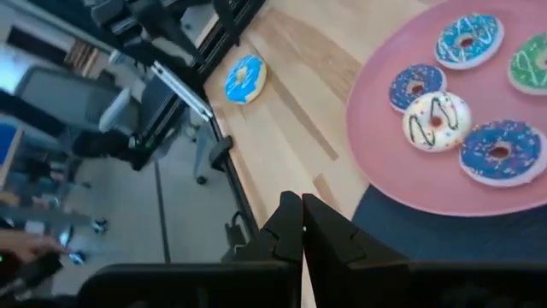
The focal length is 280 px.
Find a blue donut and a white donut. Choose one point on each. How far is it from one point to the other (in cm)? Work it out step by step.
Blue donut: pixel (422, 77), depth ~ 25.4 cm
White donut: pixel (438, 121), depth ~ 22.6 cm
Gap in the image plane ~ 4.4 cm
Depth gap = 25.4 - 22.6 = 2.8 cm
Total distance = sqrt(gap in the image plane**2 + depth gap**2) = sqrt(4.4**2 + 2.8**2) = 5.2 cm
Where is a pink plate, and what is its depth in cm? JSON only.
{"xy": [419, 176], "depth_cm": 23.5}
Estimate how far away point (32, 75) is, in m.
1.44
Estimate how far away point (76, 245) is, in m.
3.50
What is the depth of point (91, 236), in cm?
328.7
